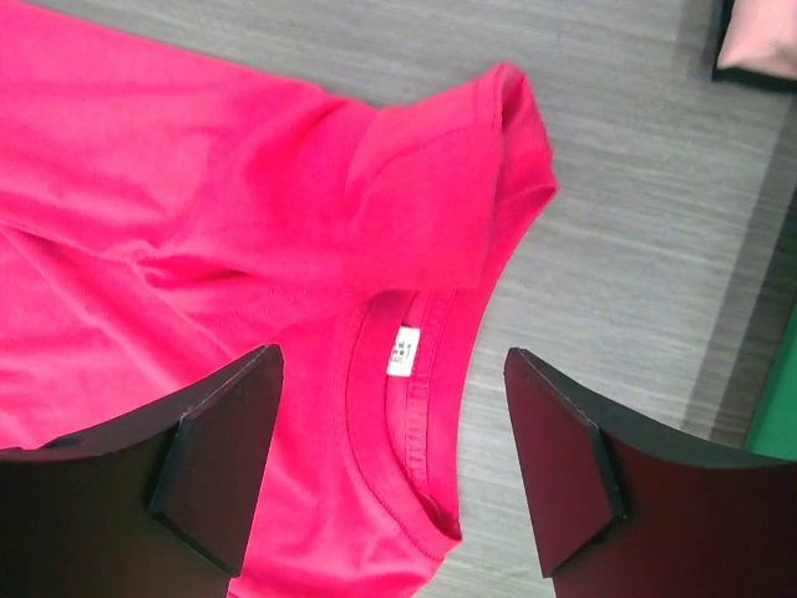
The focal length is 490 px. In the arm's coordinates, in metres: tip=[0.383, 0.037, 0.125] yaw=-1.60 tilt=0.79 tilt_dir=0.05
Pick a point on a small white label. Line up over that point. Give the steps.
Small white label: at (402, 358)
Spot straight below the gripper: (410, 315)
Gap right in the picture ≈ -0.003 m
Gap up in the picture ≈ -0.022 m
Picture right, in the arm's axes = (cos(yaw), sin(yaw)) = (cos(-1.60), sin(-1.60)) = (-0.029, -1.000)
Picture up, in the arm's axes = (-sin(yaw), cos(yaw)) = (1.000, -0.029)
Move = gap right × picture right + gap up × picture up = -0.003 × (-0.029, -1.000) + (-0.022) × (1.000, -0.029) = (-0.022, 0.004) m
Goal = tip + move = (0.383, 0.037) + (-0.022, 0.004) = (0.361, 0.041) m
Length of the move = √((-0.022)² + 0.004²) = 0.022 m
Lined up before the move (within 0.02 m)? 0.022 ≥ 0.02, so no
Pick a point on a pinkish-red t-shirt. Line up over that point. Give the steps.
Pinkish-red t-shirt: at (203, 211)
Spot straight below the gripper: (410, 315)
Gap right in the picture ≈ -0.105 m
Gap up in the picture ≈ 0.053 m
Picture right, in the arm's axes = (cos(yaw), sin(yaw)) = (cos(-1.60), sin(-1.60)) = (-0.029, -1.000)
Picture up, in the arm's axes = (-sin(yaw), cos(yaw)) = (1.000, -0.029)
Move = gap right × picture right + gap up × picture up = -0.105 × (-0.029, -1.000) + 0.053 × (1.000, -0.029) = (0.056, 0.103) m
Goal = tip + move = (0.383, 0.037) + (0.056, 0.103) = (0.439, 0.140) m
Length of the move = √(0.056² + 0.103²) = 0.117 m
Lined up before the move (within 0.02 m)? 0.117 ≥ 0.02, so no
